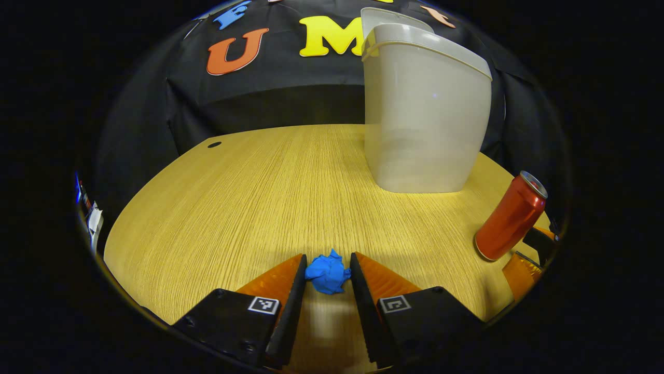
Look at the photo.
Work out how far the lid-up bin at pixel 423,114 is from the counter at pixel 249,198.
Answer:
10.3 inches
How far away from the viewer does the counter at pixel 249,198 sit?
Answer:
8.7 inches
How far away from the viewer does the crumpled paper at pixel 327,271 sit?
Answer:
4.9 inches
